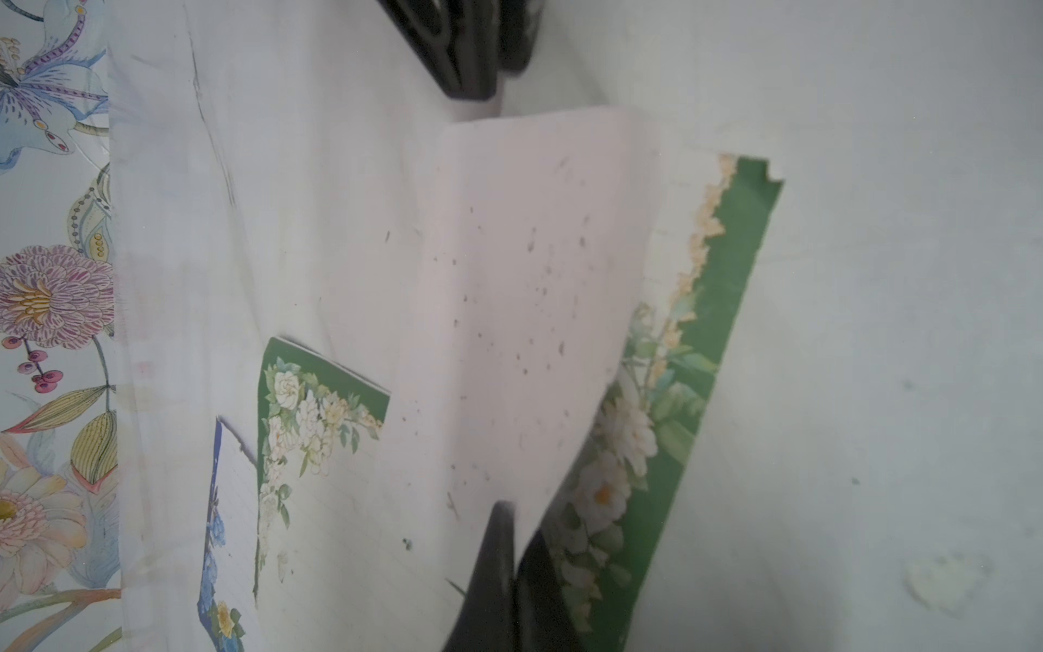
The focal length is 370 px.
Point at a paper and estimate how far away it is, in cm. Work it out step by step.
Position in the image: (541, 209)
Endpoints: (460, 584), (560, 113)
Size in the image = sqrt((560 - 460)^2 + (584 - 113)^2) = 481 px
True size ≈ 12.4 cm
Depth = focal length * true size / size in the image = 370 * 12.4 / 481 = 9.5 cm
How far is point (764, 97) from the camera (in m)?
0.068
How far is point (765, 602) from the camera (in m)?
0.070
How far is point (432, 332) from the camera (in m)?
0.112
